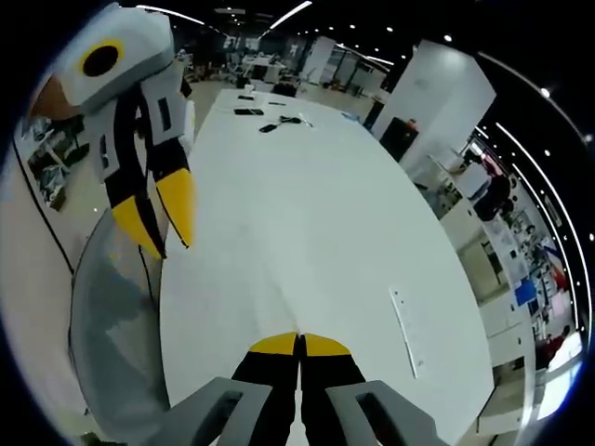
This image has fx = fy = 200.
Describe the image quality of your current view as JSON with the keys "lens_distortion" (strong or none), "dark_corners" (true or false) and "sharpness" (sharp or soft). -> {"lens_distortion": "strong", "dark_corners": true, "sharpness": "soft"}
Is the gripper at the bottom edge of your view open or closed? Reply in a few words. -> Closed, with the fingertips together.
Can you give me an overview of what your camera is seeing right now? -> A long white table stretches away through a large indoor space with a dark ceiling and bright strip lights. A few small dark items lie towards its far end, and a narrow pale strip lies on its right side. A second gripper with yellow tips is on the left, and cluttered shelves or counters line the right.
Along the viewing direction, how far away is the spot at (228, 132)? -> 28.4 in
